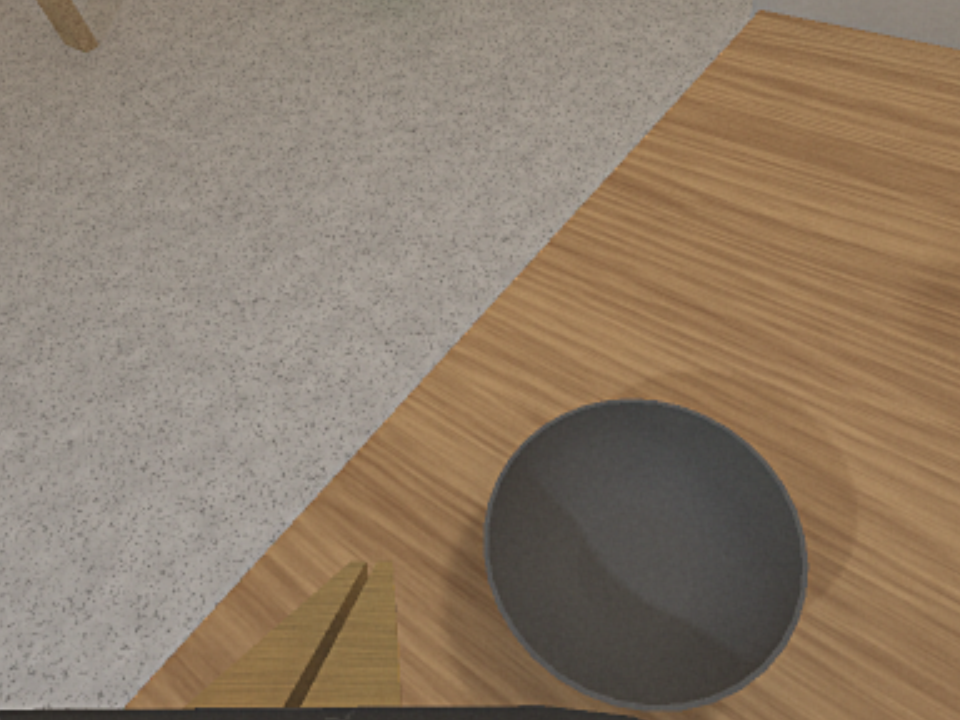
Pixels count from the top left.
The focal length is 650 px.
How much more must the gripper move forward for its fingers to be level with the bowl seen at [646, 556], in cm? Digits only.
26.9
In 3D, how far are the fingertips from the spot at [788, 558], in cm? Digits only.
32.8
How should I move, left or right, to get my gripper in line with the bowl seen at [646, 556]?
right
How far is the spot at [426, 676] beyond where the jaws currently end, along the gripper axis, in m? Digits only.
0.224
